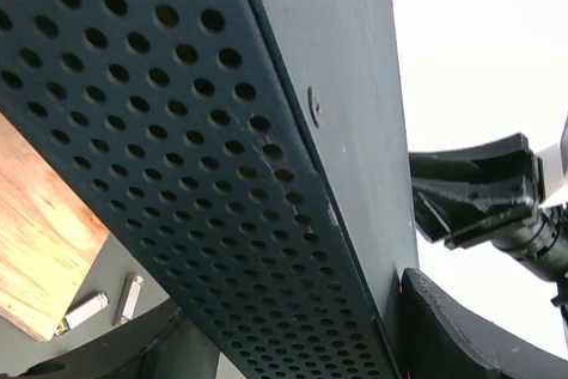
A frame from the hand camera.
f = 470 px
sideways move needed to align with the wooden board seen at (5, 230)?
Left 0.230 m

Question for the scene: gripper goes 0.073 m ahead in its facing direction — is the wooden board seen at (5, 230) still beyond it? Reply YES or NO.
YES

